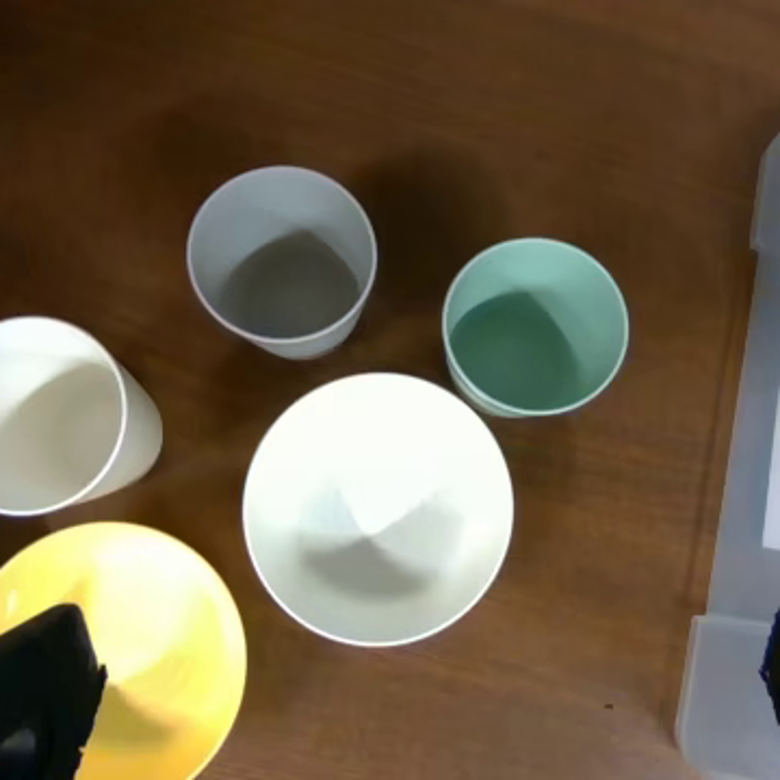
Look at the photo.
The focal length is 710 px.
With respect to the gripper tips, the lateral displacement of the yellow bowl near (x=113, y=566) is 0.16 m left.
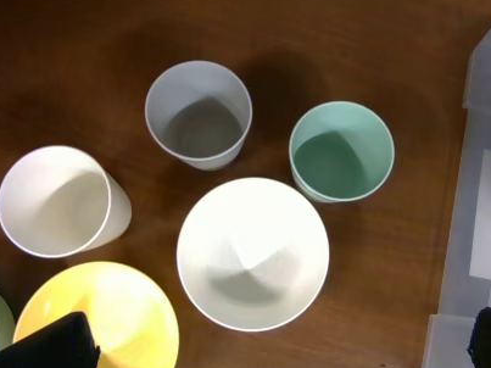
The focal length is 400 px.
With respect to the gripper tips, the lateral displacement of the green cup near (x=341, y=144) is 0.05 m right.
